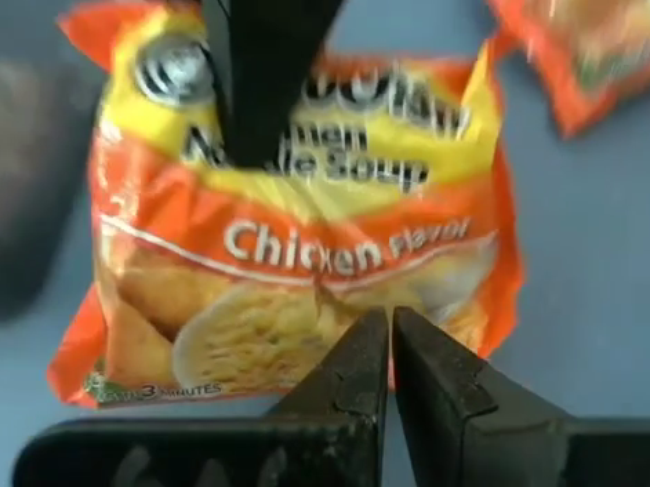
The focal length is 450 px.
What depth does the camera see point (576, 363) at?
approx. 146 millimeters
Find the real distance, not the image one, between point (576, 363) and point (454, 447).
approx. 110 millimeters
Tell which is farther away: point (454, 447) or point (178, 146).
point (178, 146)
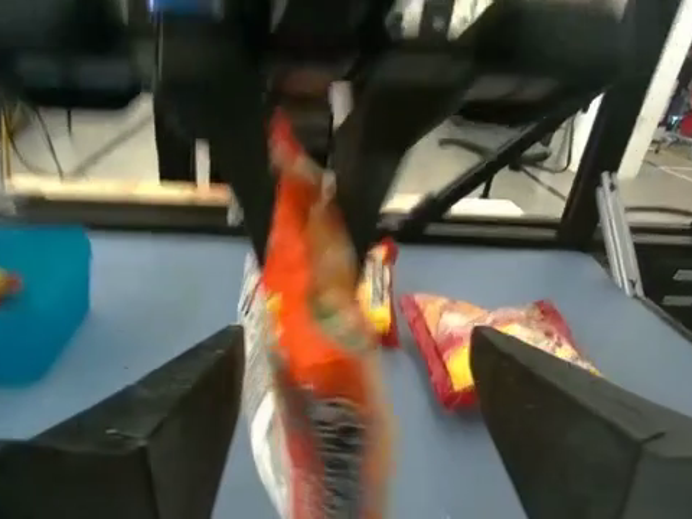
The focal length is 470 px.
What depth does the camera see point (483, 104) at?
approx. 150 millimeters
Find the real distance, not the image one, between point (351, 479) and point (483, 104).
approx. 116 millimeters
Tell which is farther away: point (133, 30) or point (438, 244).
point (438, 244)
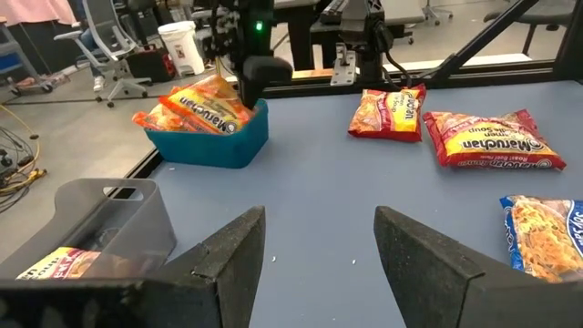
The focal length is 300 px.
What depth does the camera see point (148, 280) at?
approx. 36 millimeters
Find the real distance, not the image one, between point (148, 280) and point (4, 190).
approx. 2973 millimeters
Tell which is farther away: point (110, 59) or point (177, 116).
point (110, 59)
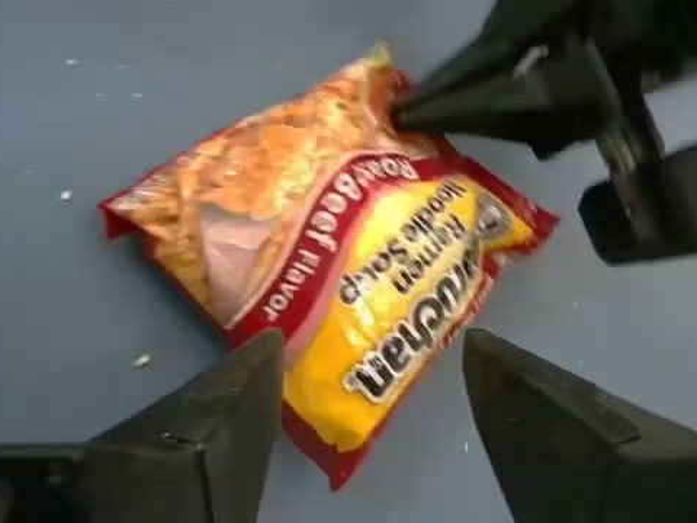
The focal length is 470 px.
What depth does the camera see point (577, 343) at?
approx. 267 millimeters
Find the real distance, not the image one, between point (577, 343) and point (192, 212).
approx. 224 millimeters
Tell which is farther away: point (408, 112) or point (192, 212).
point (408, 112)
